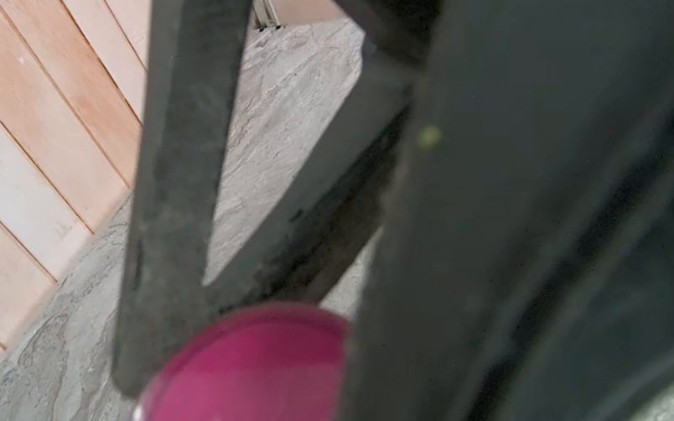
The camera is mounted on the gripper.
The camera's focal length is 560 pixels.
Q: Depth reading at the point at [120, 108] (centimetres)? Leave out the unit.
A: 61
Q: So how far is the point at [129, 18] from the point at [6, 96] (centimetres)? Leave out the unit.
A: 17
Q: camera to the point at [28, 365] distance pls
In centimetres, please. Leave out the unit.
A: 46
Q: Say the depth of the point at [168, 86]. In centimetres, please. Leave out the unit.
A: 7
Q: Give me the range from the camera to the point at [129, 18]. In centimetres, please. Leave out the unit.
A: 61
